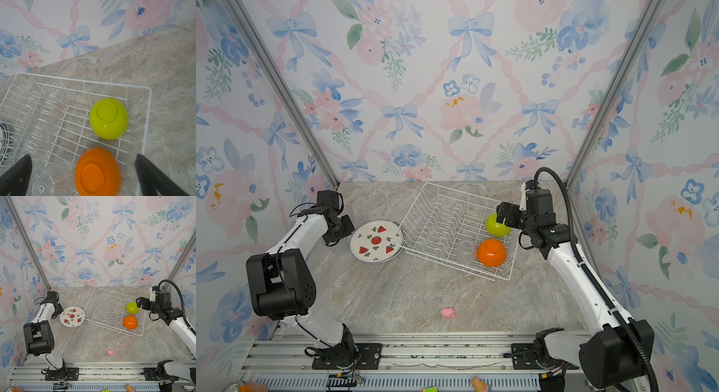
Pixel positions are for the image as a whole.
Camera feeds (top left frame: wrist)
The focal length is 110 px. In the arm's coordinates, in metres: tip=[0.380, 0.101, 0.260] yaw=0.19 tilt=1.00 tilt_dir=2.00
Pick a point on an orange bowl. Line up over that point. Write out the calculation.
Orange bowl: at (98, 171)
Going straight down, the gripper lands at: (111, 160)
Offset right in the picture: about -0.026 m
Offset up in the picture: about -0.018 m
Picture right, in the arm's axes = (cos(yaw), sin(yaw)) = (cos(0.19), sin(0.19)) = (0.982, 0.189)
Picture up, in the arm's axes = (-sin(yaw), cos(yaw)) = (-0.189, 0.982)
Move = offset right * picture right + offset up * picture up = -0.026 * (0.982, 0.189) + (-0.018) * (-0.189, 0.982) = (-0.022, -0.023) m
Target = tip + move = (0.380, 0.101) + (-0.022, -0.023) = (0.358, 0.078) m
Length of the move = sqrt((-0.022)^2 + (-0.023)^2) = 0.032 m
Lined up before moving (within 0.02 m)? 0.032 >= 0.02, so no
